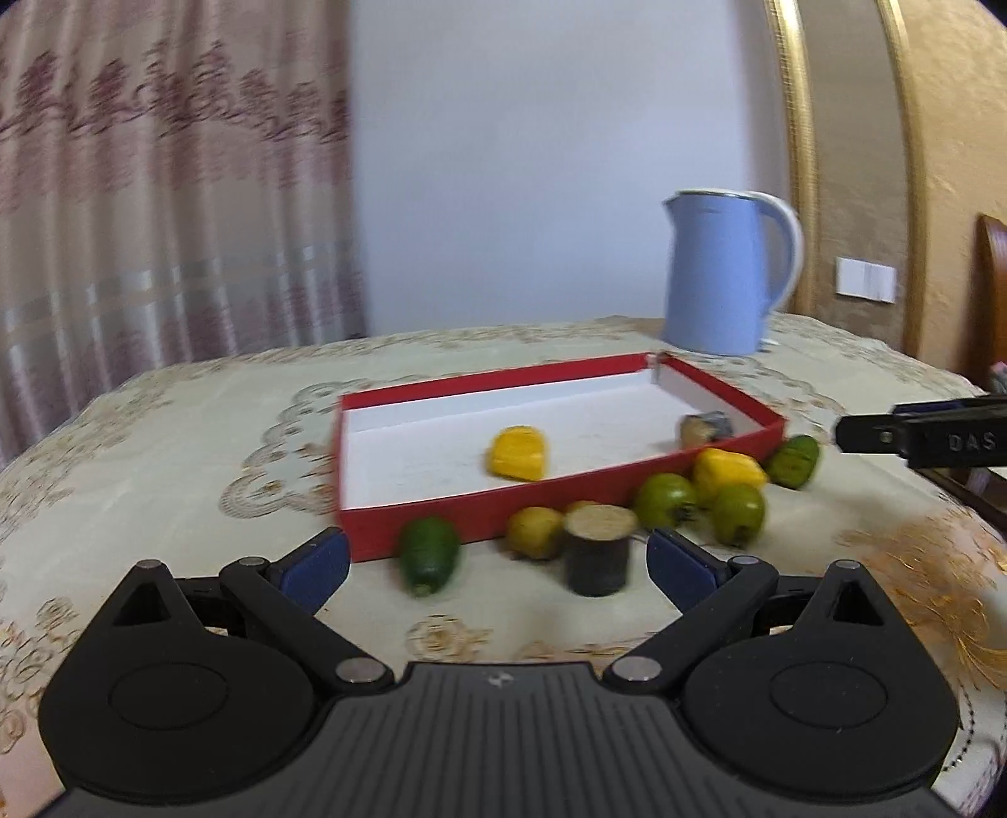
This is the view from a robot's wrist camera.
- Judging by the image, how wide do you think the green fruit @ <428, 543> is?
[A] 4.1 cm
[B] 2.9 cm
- [B] 2.9 cm
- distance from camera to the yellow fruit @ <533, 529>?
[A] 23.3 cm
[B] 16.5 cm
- [A] 23.3 cm
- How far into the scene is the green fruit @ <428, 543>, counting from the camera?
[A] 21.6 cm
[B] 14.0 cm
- [A] 21.6 cm
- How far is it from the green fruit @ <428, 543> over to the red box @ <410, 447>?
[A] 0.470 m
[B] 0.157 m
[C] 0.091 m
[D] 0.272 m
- [B] 0.157 m
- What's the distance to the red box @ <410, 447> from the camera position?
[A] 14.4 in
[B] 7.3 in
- [A] 14.4 in
